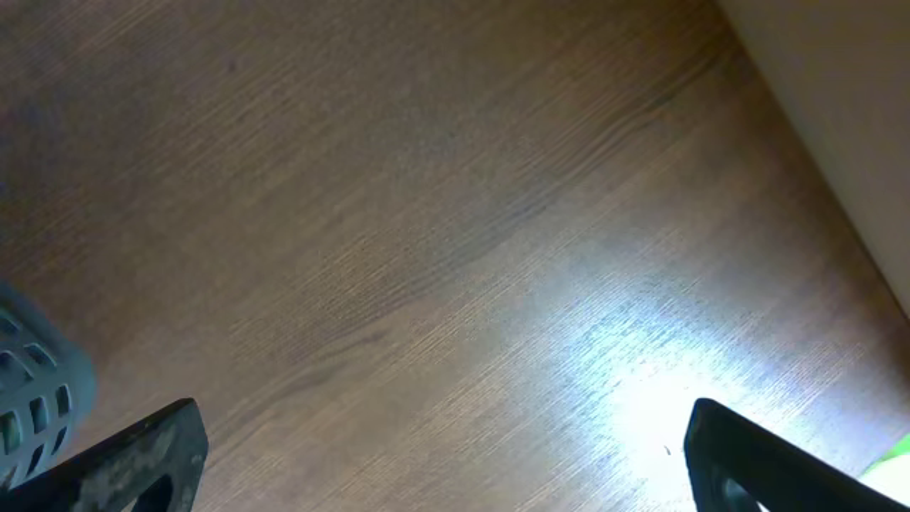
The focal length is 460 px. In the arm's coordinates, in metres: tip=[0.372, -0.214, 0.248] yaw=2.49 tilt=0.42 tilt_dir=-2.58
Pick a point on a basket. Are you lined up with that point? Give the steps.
Basket: at (29, 384)
Where the gripper would land: (400, 288)
Gap right in the picture ≈ -0.200 m
Gap up in the picture ≈ -0.041 m
Picture right, in the arm's axes = (cos(yaw), sin(yaw)) = (cos(2.49), sin(2.49)) = (-0.795, 0.606)
Picture up, in the arm's axes = (-sin(yaw), cos(yaw)) = (-0.606, -0.795)
Move = gap right × picture right + gap up × picture up = -0.200 × (-0.795, 0.606) + (-0.041) × (-0.606, -0.795) = (0.184, -0.089) m
New position = tip + move = (0.372, -0.214) + (0.184, -0.089) = (0.556, -0.303) m
Distance to move = √(0.184² + (-0.089)²) = 0.204 m
Lined up (within 0.02 m)? 0.204 ≥ 0.02, so no
